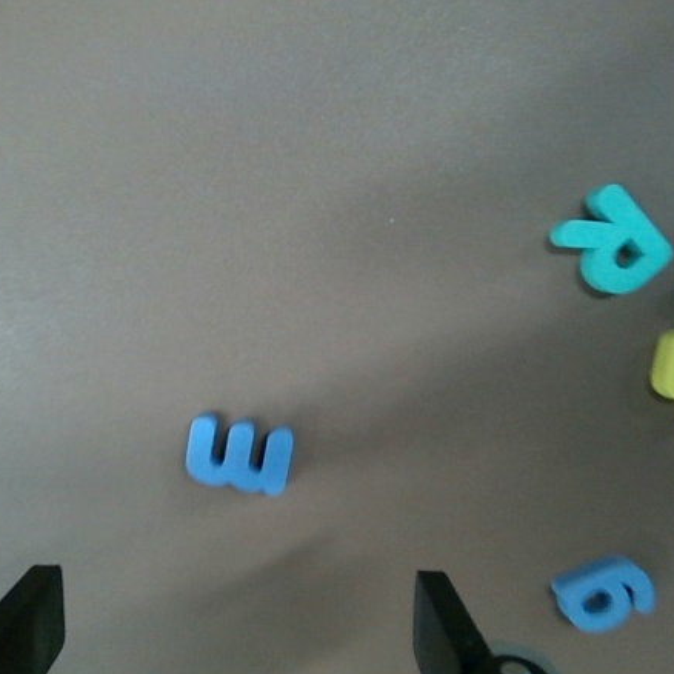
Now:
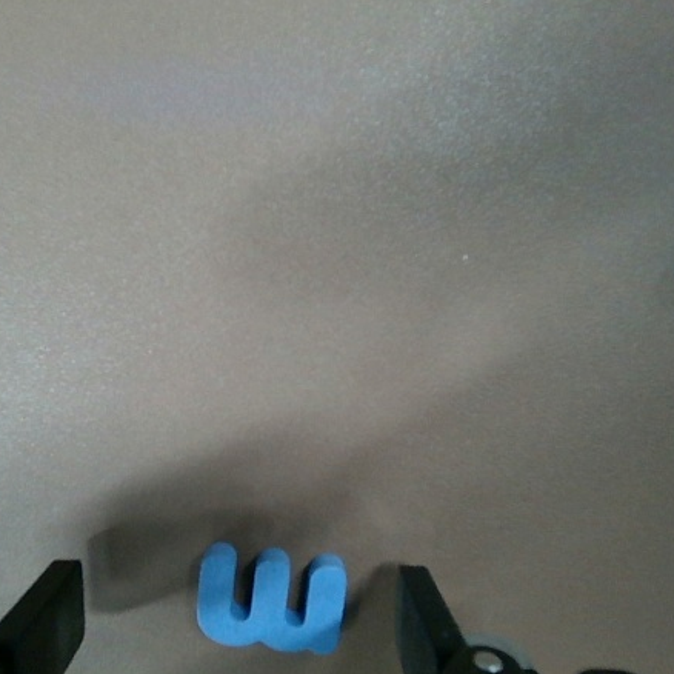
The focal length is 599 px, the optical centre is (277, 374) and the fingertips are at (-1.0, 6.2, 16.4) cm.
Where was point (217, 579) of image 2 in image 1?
[202, 436]
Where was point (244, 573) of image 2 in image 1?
[221, 434]
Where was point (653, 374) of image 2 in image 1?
[516, 313]
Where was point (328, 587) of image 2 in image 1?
[280, 447]
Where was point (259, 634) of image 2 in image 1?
[229, 477]
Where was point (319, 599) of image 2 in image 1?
[273, 455]
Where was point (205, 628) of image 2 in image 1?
[191, 469]
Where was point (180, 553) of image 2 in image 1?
[176, 418]
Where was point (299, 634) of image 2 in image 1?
[257, 479]
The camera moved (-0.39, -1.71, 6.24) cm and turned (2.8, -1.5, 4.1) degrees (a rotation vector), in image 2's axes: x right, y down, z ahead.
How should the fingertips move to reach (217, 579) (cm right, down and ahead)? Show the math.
In image 1: (202, 436)
Lens distortion: small
With the camera's turn undone = (202, 436) rotated by (-2.8, 1.5, -4.1) degrees = (223, 470)
Disparity in y = 470 - 579 = -109 px
Pixels from centre = 470 - 374 = 96 px
Depth = (focal length * move down - pixels from centre * move ahead) / disparity = (599 * (-1.71) - 96 * 6.24) / (-109) = (-1024.29 - 599.04) / (-109) = -1623.33 / (-109) = 14.9 cm
Right of the camera = (x - centre x) * depth / focal length = (217 - 277) * 14.9 / 599 = -1.5 cm
Down from the camera = (y - centre y) * depth / focal length = (579 - 374) * 14.9 / 599 = 5.1 cm
From the fingertips = (right, down, depth) - fingertips = (-1.5, 5.1, 14.9) - (-1.0, 6.2, 16.4) = (-0.5, -1.1, -1.5) cm
Is that point where the fingertips would close? maybe
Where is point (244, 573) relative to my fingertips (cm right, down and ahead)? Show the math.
In image 1: (221, 434)
Lens distortion: small
With the camera's turn undone = (221, 434) rotated by (-2.8, 1.5, -4.1) degrees = (242, 467)
Disparity in y = 467 - 573 = -106 px
Pixels from centre = 467 - 374 = 93 px
Depth = (focal length * move down - pixels from centre * move ahead) / disparity = (599 * (-1.71) - 93 * 6.24) / (-106) = (-1024.29 - 580.32) / (-106) = -1604.61 / (-106) = 15.1 cm
Right of the camera = (x - centre x) * depth / focal length = (244 - 277) * 15.1 / 599 = -0.8 cm
Down from the camera = (y - centre y) * depth / focal length = (573 - 374) * 15.1 / 599 = 5.0 cm
From the fingertips = (right, down, depth) - fingertips = (-0.8, 5.0, 15.1) - (-1.0, 6.2, 16.4) = (0.2, -1.2, -1.3) cm
Is that point where the fingertips would close? maybe
